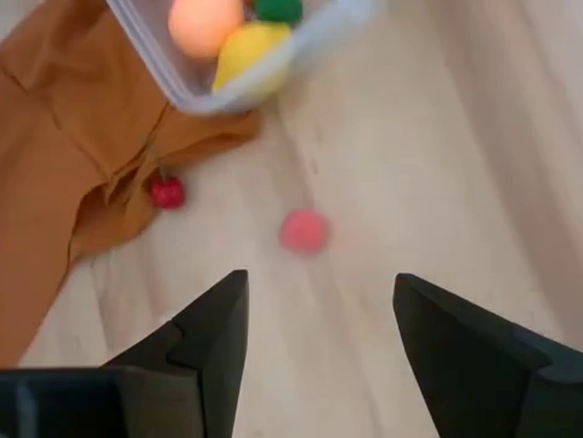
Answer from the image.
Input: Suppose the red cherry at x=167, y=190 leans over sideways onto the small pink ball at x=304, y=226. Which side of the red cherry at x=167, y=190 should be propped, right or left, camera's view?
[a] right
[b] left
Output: [a]
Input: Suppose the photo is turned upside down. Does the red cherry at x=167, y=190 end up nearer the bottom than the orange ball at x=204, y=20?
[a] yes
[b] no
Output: [b]
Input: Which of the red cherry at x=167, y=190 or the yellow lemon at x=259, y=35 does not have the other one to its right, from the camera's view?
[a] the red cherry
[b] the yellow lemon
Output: [b]
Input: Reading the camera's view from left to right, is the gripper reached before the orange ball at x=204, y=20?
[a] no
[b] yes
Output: [a]
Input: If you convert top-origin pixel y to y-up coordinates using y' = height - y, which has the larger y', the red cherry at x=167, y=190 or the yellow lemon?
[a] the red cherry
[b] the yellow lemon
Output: [b]
